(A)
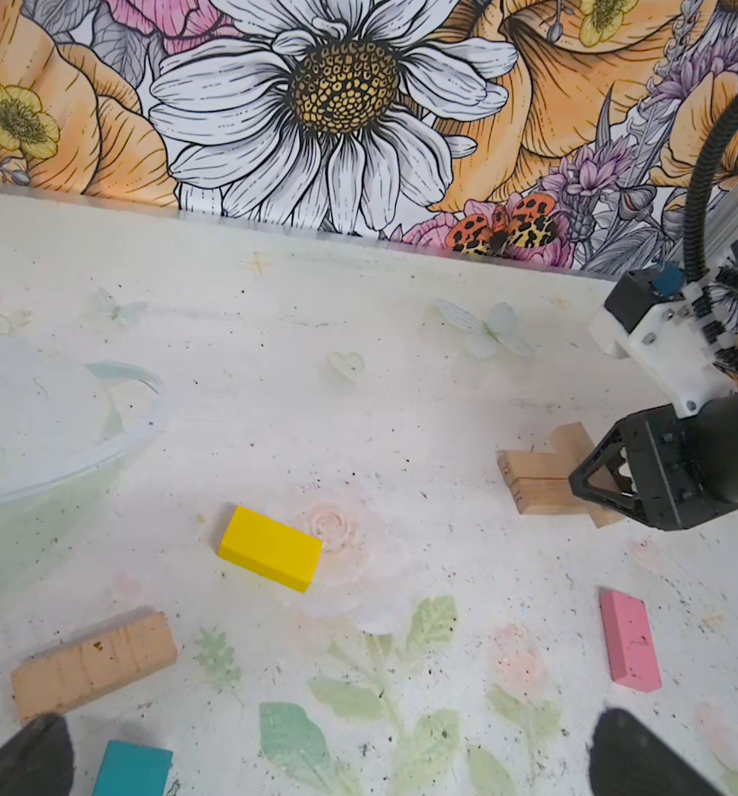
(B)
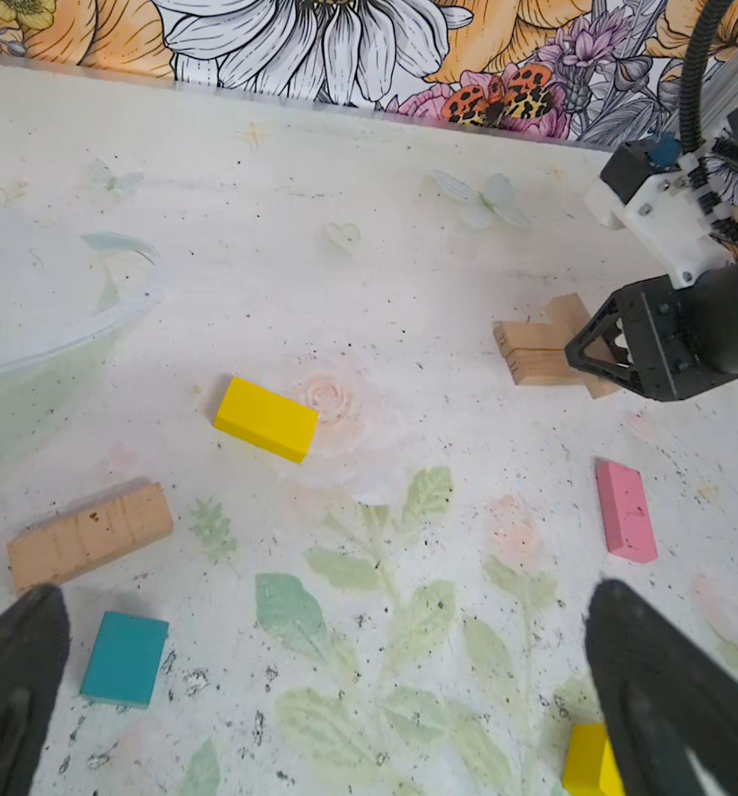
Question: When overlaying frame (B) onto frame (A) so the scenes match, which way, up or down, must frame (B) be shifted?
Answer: down

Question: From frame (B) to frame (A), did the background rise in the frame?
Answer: no

